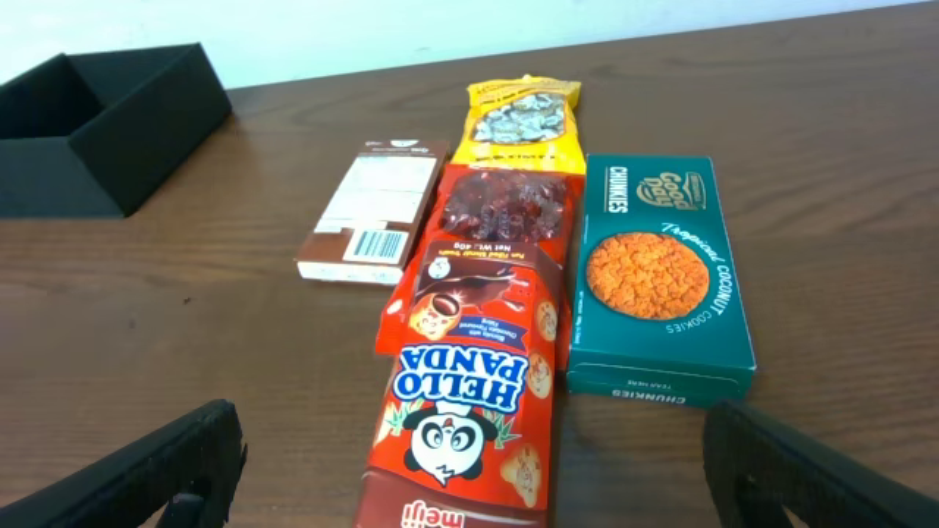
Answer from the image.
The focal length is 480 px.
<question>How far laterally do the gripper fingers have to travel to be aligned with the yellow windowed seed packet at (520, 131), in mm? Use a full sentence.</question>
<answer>Seen from the wrist camera, the yellow windowed seed packet at (520, 131) is offset from the fingertips by 42 millimeters right.</answer>
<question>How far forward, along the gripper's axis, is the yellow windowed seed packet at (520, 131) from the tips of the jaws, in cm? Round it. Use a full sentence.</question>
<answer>The forward offset of the yellow windowed seed packet at (520, 131) from the gripper's fingertips along the gripper's axis is 32 centimeters.</answer>
